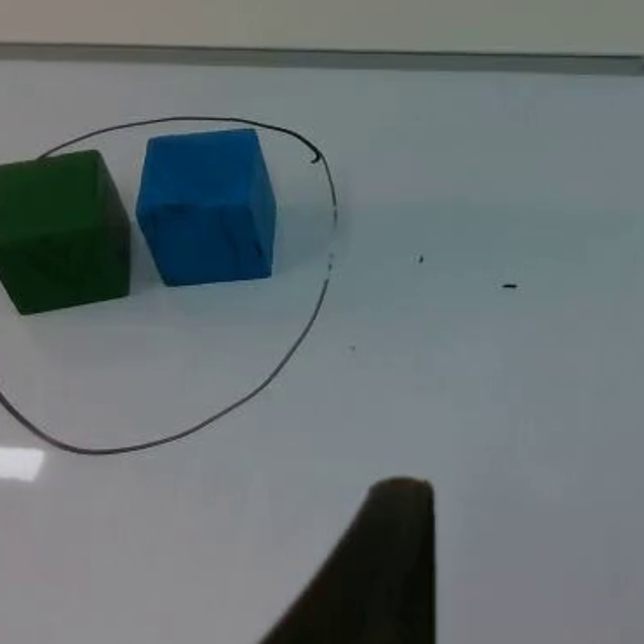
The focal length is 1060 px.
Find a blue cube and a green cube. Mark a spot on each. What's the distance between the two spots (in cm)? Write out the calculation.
Blue cube: pixel (207, 201), depth ≈ 45.2 cm
Green cube: pixel (56, 237), depth ≈ 44.7 cm
Gap in the image plane ≈ 6.4 cm
Depth gap = 45.2 − 44.7 = 0.5 cm
Straight-line distance = √(gap in the image plane² + depth gap²) = √(6.4² + 0.5²) = 6.4 cm
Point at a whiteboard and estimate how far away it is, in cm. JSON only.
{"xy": [489, 350], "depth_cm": 45.6}
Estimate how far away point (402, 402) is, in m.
0.440
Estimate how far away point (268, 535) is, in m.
0.403
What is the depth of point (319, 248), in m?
0.501
